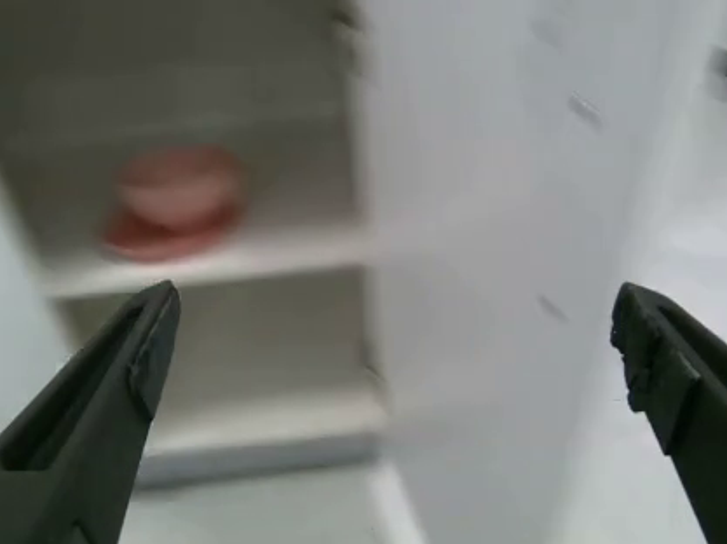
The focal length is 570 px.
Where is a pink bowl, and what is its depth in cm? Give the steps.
Location: (171, 197)
Endpoints: (121, 192), (239, 184)
Span in the image = √((239 - 121)² + (192 - 184)²) = 118 px
Real span ≈ 13.8 cm
Depth = focal length · real span / span in the image = 570 · 13.8 / 118 = 66.7 cm
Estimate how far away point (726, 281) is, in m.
1.247
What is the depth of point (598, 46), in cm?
22.3
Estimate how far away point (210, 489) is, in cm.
89.1
